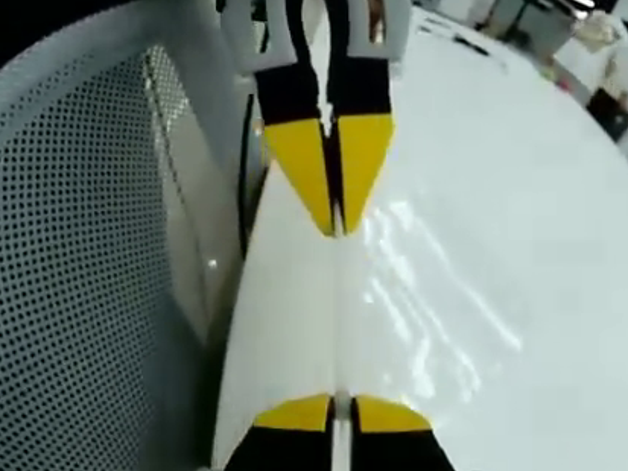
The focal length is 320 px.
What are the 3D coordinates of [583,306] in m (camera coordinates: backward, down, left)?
(-0.256, 0.078, -0.293)

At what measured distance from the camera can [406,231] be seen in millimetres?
262

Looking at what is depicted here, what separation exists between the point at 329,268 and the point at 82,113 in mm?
183

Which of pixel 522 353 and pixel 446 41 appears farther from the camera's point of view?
pixel 446 41

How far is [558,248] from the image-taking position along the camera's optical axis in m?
0.303

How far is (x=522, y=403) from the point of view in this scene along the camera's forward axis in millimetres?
182

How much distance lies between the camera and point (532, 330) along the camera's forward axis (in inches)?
8.87

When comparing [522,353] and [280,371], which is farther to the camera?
[522,353]

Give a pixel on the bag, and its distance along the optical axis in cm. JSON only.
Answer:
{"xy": [339, 315], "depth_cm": 20.4}

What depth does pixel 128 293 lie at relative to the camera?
0.157 meters

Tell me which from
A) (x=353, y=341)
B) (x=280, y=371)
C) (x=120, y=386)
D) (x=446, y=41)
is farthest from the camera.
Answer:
(x=446, y=41)

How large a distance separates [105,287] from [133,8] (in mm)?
153

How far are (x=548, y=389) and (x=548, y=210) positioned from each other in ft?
0.838

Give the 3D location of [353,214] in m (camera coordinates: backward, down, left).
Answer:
(-0.123, -0.008, -0.015)

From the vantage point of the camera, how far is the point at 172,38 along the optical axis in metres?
0.166

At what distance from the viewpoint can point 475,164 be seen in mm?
360

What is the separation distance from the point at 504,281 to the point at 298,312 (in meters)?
0.187

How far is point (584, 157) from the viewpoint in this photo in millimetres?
555
